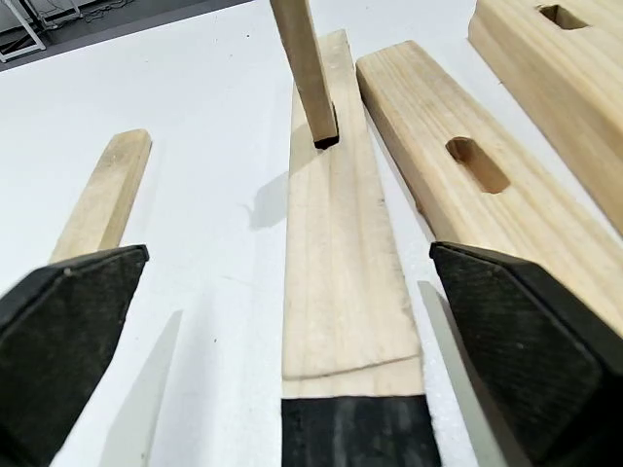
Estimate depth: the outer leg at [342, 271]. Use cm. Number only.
9.6
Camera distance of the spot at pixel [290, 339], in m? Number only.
0.087
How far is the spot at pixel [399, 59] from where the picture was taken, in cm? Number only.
16.3
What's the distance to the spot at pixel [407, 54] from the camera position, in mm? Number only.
164
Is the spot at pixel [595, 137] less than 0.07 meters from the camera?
nope
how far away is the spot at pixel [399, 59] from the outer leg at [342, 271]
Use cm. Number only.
13.5
